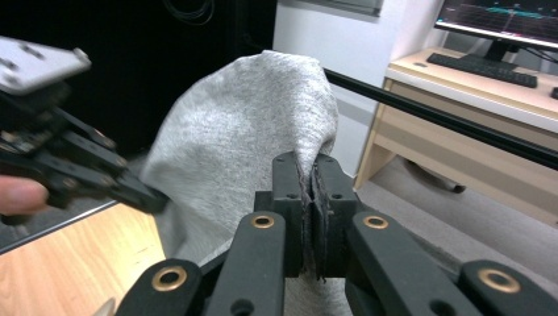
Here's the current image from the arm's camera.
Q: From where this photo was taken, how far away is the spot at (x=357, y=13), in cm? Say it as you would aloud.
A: One hundred twenty-five centimetres
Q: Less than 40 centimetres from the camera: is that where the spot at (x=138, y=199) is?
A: Yes
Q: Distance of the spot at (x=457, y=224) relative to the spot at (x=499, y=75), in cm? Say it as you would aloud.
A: Seventy-six centimetres
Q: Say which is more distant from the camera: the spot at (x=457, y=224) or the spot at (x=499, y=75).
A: The spot at (x=457, y=224)
